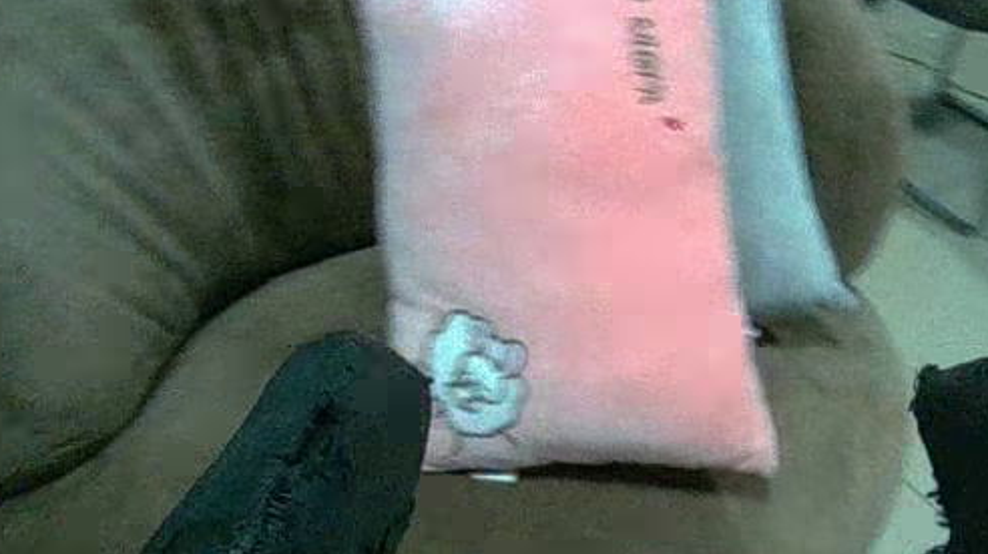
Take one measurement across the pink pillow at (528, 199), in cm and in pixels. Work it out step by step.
True span: about 24.7 cm
Edge pixels: (378, 214), (722, 182)
Apparent span = sqrt((722 - 378)^2 + (214 - 182)^2) = 345 px
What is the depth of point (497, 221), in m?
0.54
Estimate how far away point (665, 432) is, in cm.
53.5
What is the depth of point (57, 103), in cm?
61.1
